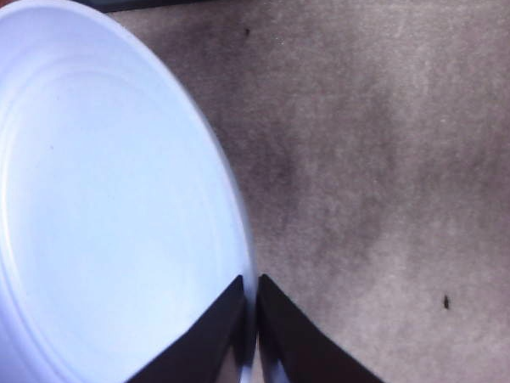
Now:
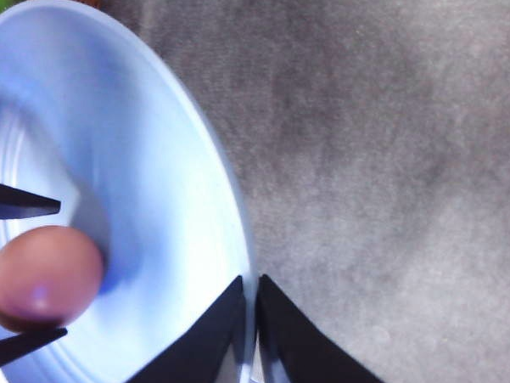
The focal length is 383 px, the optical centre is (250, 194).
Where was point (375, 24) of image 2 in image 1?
[262, 129]
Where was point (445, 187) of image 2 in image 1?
[329, 267]
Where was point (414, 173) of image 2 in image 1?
[303, 256]
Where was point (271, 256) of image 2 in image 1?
hidden
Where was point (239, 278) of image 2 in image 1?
on the gripper
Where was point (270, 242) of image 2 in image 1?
hidden
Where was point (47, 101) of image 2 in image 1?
out of view
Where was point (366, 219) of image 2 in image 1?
hidden
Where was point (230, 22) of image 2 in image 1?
hidden
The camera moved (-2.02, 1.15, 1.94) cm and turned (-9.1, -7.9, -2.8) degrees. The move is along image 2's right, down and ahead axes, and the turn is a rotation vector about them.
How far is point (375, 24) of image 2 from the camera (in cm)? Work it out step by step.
Match in image 1: (262, 129)
Lens distortion: small
Without the rotation = (262, 129) rotated by (9.1, 7.9, 2.8) degrees = (322, 65)
Disparity in x = 322 - 375 = -53 px
Pixels from centre = 322 - 250 = 72 px
Depth = (focal length * move right - pixels from centre * move ahead) / disparity = (383 * (-2.02) - 72 * 1.94) / (-53) = (-773.66 - 139.68) / (-53) = -913.34 / (-53) = 17.2 cm
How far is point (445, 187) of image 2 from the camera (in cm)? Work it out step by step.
Match in image 1: (329, 267)
Lens distortion: small
Without the rotation = (329, 267) rotated by (9.1, 7.9, 2.8) degrees = (382, 212)
Disparity in x = 382 - 445 = -63 px
Pixels from centre = 382 - 250 = 132 px
Depth = (focal length * move right - pixels from centre * move ahead) / disparity = (383 * (-2.02) - 132 * 1.94) / (-63) = (-773.66 - 256.08) / (-63) = -1029.74 / (-63) = 16.3 cm
